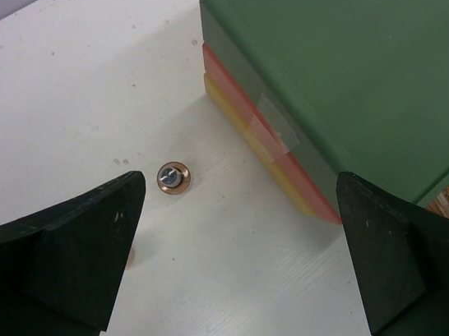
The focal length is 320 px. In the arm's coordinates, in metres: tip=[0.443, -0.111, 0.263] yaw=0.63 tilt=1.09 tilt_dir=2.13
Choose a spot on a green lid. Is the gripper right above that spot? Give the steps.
Green lid: pixel (380, 40)
Going straight down, the gripper lands at: (223, 196)
Gap right in the picture ≈ 0.100 m
Gap up in the picture ≈ 0.098 m
Picture right, in the arm's axes = (cos(yaw), sin(yaw)) = (cos(0.63), sin(0.63)) = (0.808, 0.589)
Picture up, in the arm's axes = (-sin(yaw), cos(yaw)) = (-0.589, 0.808)
Move = gap right × picture right + gap up × picture up = 0.100 × (0.808, 0.589) + 0.098 × (-0.589, 0.808) = (0.023, 0.138) m
Target = tip + move = (0.443, -0.111) + (0.023, 0.138) = (0.466, 0.027) m
Length of the move = √(0.023² + 0.138²) = 0.140 m
Lined up (within 0.02 m)? 0.140 ≥ 0.02, so no
